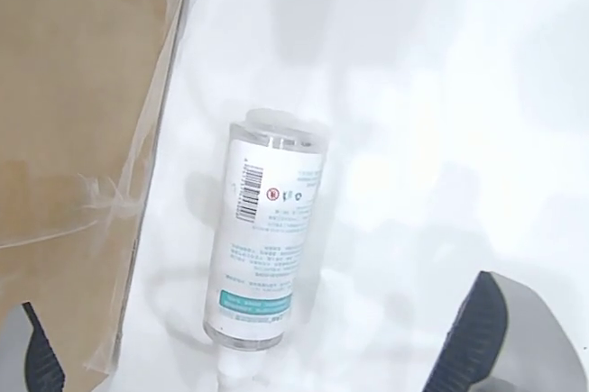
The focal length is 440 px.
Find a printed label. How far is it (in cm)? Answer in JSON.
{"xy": [263, 229], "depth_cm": 17.5}
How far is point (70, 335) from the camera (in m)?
0.216
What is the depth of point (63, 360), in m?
0.218
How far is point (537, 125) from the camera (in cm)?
16.6
